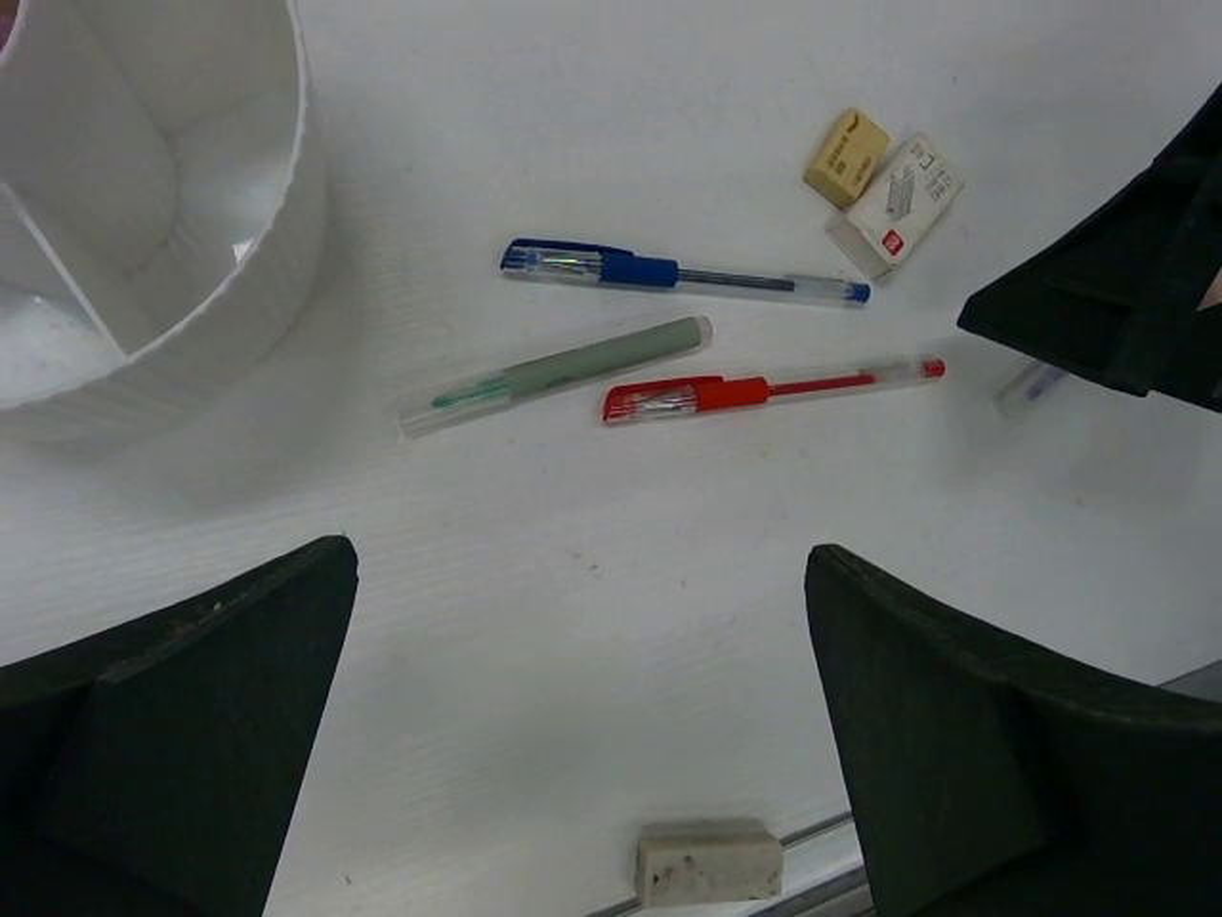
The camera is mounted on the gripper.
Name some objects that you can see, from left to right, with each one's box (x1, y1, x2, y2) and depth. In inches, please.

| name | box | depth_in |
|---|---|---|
| white round container | [0, 0, 327, 441] | 8.2 |
| green marker | [397, 317, 712, 434] | 10.2 |
| blue pen | [500, 239, 871, 309] | 10.4 |
| red pen | [603, 357, 945, 424] | 10.8 |
| white eraser | [636, 831, 785, 907] | 10.4 |
| yellow eraser | [804, 109, 890, 208] | 11.5 |
| white eraser | [829, 134, 964, 279] | 11.7 |

